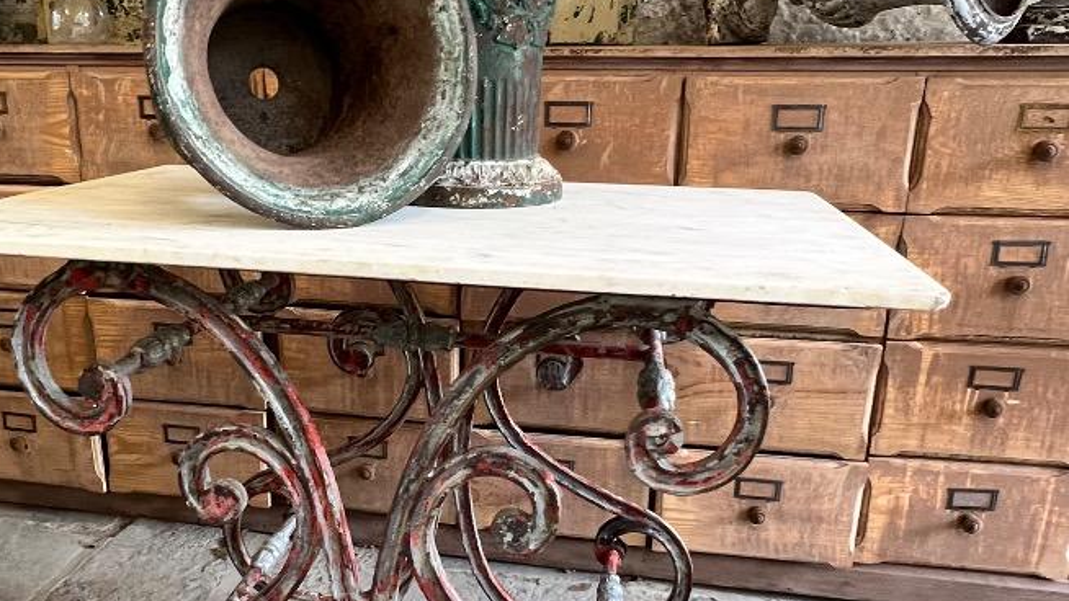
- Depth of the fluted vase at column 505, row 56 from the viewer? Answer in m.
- Approximately 0.919 metres
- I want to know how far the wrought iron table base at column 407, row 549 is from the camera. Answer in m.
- Approximately 0.866 metres
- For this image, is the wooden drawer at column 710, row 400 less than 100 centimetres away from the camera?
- No
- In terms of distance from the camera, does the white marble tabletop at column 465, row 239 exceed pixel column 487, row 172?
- No
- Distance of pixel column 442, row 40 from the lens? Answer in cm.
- Approximately 81.8 centimetres
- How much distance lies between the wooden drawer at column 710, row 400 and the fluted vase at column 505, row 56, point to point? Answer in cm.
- Approximately 68.1 centimetres
